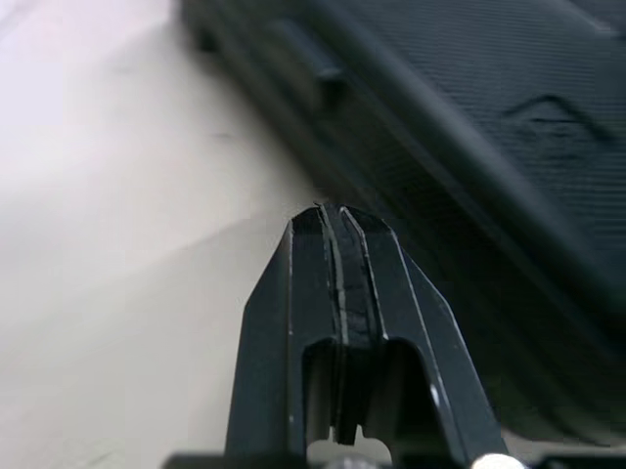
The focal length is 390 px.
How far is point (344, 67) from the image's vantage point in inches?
4.01

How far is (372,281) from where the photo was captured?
0.062 metres

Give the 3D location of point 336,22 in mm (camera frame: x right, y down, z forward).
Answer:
(6, -57, 103)

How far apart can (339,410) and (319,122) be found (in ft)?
0.269

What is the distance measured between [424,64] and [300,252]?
0.062 meters

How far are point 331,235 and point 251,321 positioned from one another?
0.069 feet

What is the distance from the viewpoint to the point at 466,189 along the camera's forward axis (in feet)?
0.266

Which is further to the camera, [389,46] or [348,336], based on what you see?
[389,46]

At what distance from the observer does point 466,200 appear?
81 mm

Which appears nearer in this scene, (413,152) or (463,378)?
(463,378)

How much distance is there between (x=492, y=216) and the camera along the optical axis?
7.8 cm

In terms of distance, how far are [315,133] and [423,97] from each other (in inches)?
1.53

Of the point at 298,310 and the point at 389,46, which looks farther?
the point at 389,46

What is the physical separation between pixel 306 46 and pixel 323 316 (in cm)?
8.4

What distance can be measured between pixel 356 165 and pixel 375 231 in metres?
0.041

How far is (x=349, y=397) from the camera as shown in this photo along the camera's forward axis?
0.060 m

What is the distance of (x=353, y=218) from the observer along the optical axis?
76 millimetres

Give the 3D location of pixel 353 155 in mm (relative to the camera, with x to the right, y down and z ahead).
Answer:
(11, -22, 108)

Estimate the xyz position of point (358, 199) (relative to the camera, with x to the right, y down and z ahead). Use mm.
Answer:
(13, -10, 113)

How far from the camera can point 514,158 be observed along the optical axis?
8.2cm

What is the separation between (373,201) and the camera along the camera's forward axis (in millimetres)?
107
